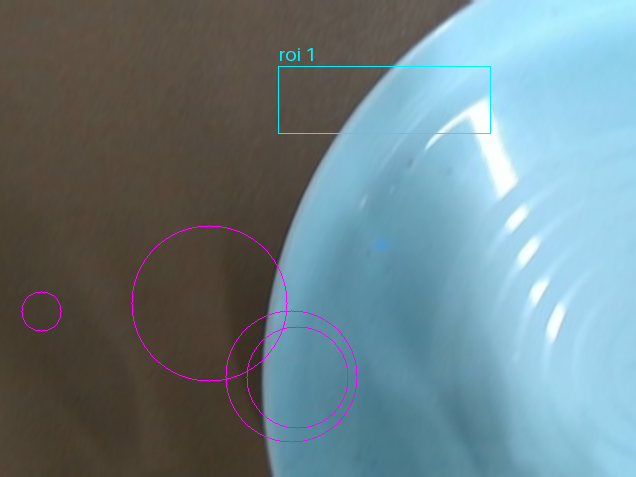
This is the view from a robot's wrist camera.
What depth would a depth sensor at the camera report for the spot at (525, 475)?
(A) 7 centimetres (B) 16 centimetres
(B)

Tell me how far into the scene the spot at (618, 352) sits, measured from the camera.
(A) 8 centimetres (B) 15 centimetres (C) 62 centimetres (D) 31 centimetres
(B)

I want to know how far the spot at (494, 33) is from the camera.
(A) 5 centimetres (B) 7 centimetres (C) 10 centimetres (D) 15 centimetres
(D)

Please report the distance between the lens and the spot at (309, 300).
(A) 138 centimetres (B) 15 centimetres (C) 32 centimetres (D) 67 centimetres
(B)

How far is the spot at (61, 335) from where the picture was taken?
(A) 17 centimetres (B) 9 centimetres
(A)

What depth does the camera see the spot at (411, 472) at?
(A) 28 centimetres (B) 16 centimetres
(B)

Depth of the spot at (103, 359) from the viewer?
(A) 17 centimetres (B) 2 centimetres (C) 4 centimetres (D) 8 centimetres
(A)

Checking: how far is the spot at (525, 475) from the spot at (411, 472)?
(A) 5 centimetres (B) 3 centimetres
(B)

